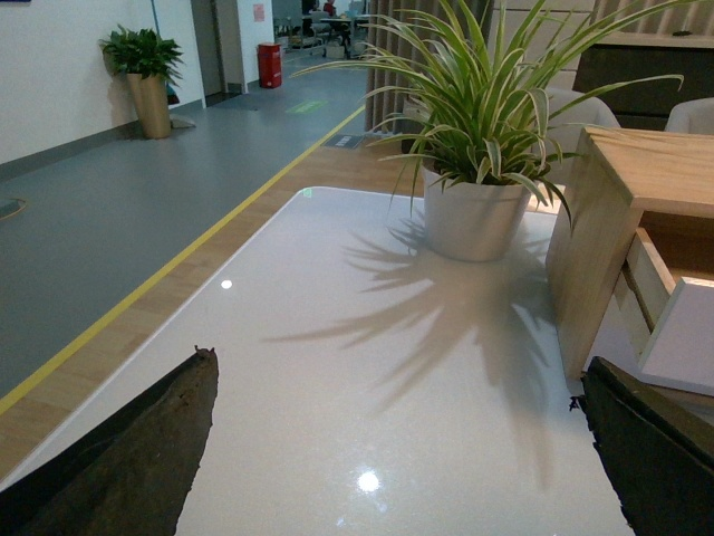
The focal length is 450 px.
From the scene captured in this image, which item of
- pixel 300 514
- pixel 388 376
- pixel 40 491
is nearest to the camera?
pixel 40 491

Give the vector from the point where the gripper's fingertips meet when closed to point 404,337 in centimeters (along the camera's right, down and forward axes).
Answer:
(4.9, 5.5, 43.8)

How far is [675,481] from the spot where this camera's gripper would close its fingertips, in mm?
54

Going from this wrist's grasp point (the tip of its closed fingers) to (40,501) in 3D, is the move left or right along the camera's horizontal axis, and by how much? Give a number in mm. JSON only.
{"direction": "left", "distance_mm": 51}

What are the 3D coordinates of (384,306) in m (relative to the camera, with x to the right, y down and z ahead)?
(0.037, 0.043, 0.596)

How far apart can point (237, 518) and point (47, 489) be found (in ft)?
1.082

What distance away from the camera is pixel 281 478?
1.229ft

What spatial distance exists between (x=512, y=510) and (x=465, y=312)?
27.3 centimetres

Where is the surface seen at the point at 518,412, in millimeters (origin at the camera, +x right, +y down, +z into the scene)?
(162, 138, 443)

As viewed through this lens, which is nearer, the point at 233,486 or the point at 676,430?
the point at 676,430

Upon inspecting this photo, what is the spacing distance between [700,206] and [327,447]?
0.373 m

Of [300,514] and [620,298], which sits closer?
[300,514]

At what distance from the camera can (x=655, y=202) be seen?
1.184 ft

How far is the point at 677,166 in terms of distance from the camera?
43.7 cm

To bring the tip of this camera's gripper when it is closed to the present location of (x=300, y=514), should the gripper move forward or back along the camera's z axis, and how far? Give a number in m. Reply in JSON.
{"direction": "forward", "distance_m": 0.247}

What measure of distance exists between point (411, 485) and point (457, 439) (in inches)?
2.68

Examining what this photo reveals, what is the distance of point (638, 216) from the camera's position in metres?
0.369

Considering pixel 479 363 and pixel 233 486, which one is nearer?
pixel 233 486

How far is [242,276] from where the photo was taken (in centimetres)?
65.1

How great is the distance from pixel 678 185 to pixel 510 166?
0.239m

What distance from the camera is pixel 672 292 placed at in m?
0.300

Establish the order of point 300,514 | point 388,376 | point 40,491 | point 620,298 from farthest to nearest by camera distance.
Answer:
point 388,376
point 620,298
point 300,514
point 40,491

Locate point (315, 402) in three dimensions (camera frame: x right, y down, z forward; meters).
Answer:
(-0.042, 0.129, 0.448)

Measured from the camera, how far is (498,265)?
697 millimetres

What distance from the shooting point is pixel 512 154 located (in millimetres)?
598

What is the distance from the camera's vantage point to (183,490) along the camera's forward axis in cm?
8.6

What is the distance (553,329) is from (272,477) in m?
0.383
